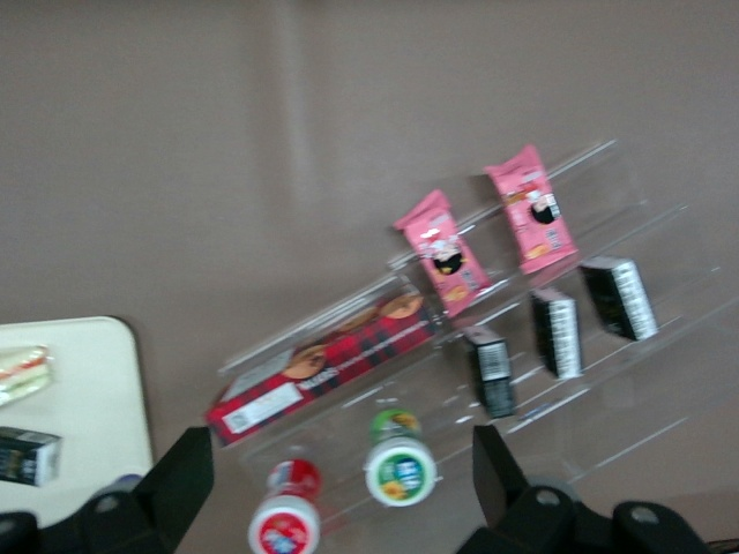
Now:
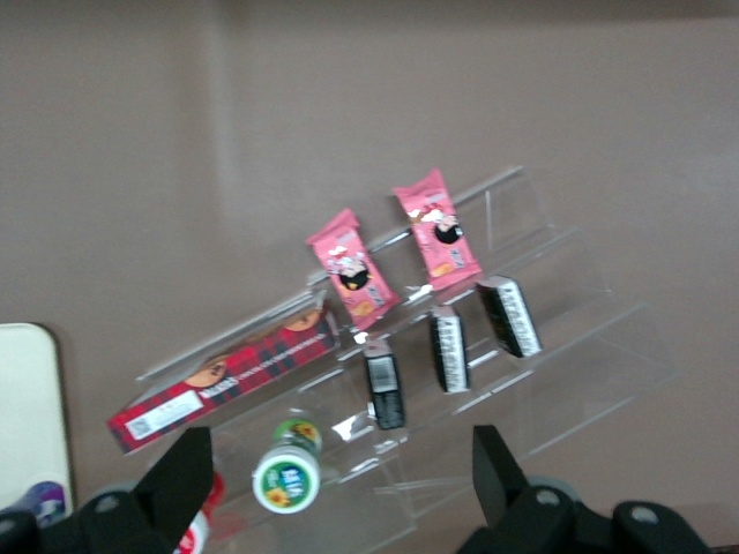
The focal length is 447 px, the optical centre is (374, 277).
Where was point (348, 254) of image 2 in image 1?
[441, 237]
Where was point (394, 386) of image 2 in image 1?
[506, 373]
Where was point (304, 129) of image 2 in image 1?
[383, 107]
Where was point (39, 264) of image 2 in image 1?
[115, 256]
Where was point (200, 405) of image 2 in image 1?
[299, 397]
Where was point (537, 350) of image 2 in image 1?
[654, 332]
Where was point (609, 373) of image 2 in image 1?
[699, 354]
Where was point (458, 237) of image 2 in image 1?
[555, 216]
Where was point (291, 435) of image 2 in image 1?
[396, 426]
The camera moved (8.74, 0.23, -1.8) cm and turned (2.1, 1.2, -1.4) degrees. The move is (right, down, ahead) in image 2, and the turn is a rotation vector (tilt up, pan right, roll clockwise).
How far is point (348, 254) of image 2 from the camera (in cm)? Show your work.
In image 1: (441, 237)
Lens distortion: small
With the camera's turn undone = (441, 237) rotated by (-2.1, -1.2, 1.4) degrees = (432, 255)
Shift in x = 432 - 348 = 84 px
Pixels from centre = 432 - 374 = 58 px
Depth = (focal length * move right - pixels from centre * move ahead) / shift = (447 * 8.74 - 58 * (-1.8)) / 84 = (3906.78 - (-104.4)) / 84 = 4011.18 / 84 = 47.8 cm
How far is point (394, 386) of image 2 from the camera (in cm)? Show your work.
In image 1: (506, 373)
Lens distortion: small
With the camera's turn undone = (506, 373) rotated by (-2.1, -1.2, 1.4) degrees = (494, 393)
Shift in x = 494 - 394 = 100 px
Pixels from centre = 494 - 374 = 120 px
Depth = (focal length * move right - pixels from centre * move ahead) / shift = (447 * 8.74 - 120 * (-1.8)) / 100 = (3906.78 - (-216)) / 100 = 4122.78 / 100 = 41.2 cm
